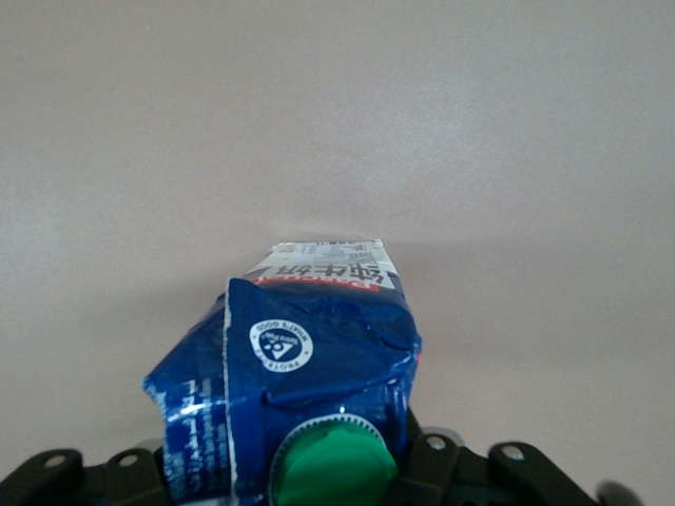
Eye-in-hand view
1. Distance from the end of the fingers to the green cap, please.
Around 2.7 in
